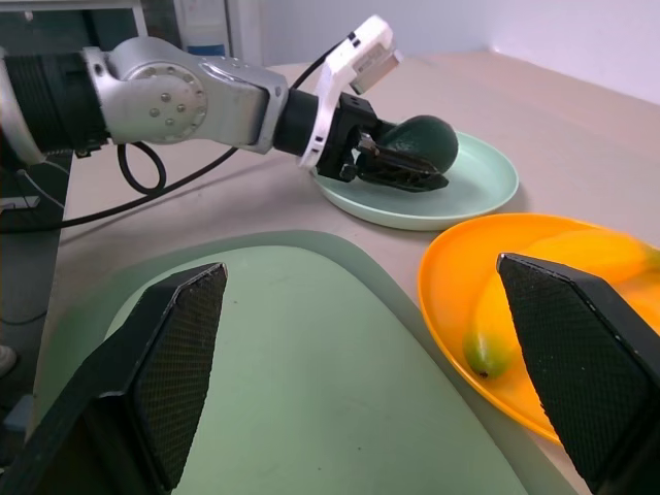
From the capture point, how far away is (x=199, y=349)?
0.082m

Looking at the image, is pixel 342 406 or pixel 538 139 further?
pixel 538 139

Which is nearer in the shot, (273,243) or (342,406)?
(342,406)

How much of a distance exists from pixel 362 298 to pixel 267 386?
80 mm

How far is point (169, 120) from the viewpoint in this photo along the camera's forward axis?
0.261m

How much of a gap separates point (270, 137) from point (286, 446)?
0.211 metres

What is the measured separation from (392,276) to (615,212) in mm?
222

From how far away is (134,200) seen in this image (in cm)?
33.8

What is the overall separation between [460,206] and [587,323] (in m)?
0.286

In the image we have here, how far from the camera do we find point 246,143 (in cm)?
30.4

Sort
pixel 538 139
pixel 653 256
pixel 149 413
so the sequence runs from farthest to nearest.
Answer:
pixel 538 139 → pixel 653 256 → pixel 149 413

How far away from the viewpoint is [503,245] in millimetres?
290

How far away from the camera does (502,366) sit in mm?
210

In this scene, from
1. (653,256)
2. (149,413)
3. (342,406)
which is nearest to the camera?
(149,413)

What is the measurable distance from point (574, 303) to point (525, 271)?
0.018m

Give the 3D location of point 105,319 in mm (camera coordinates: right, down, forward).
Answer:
(-129, 42, 238)

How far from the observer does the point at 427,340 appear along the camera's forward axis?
0.233 m

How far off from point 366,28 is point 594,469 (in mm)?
279

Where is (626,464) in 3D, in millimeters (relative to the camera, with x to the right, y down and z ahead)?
(47, 34, 62)

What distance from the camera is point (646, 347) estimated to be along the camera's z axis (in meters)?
0.062

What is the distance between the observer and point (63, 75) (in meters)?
0.229

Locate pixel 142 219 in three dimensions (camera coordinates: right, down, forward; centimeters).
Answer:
(-14.7, -2.3, 32.7)

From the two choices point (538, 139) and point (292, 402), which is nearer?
point (292, 402)
